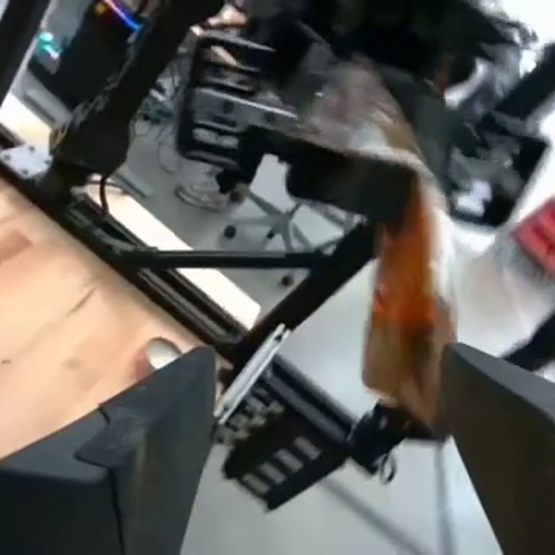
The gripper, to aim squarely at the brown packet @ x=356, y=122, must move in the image up.
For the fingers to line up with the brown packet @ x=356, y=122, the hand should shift 2 cm right.
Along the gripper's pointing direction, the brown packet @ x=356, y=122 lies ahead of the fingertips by 12 cm.
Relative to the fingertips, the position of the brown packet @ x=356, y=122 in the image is higher.
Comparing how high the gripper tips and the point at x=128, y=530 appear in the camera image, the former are higher.
